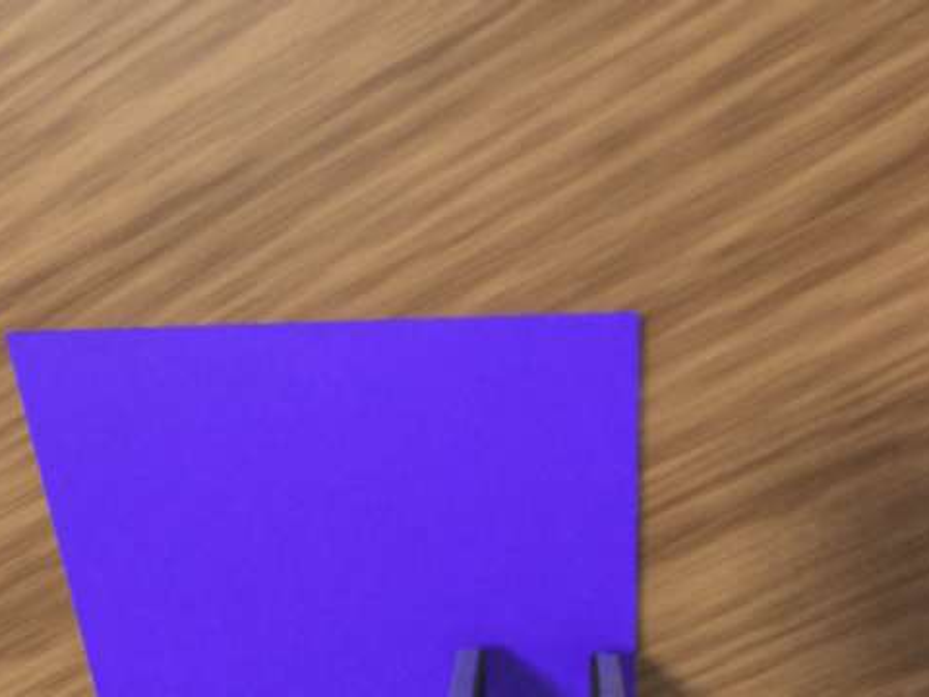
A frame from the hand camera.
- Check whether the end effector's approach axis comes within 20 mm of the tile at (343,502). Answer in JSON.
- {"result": false}
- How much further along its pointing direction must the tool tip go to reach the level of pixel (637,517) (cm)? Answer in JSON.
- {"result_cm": 0.6}
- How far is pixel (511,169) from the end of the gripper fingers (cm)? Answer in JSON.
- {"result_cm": 7.9}
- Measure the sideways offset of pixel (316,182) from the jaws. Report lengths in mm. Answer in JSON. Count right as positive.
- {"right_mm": -31}
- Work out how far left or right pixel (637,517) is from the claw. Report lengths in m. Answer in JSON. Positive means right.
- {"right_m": 0.016}
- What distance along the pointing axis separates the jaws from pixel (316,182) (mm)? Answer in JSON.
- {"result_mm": 5}
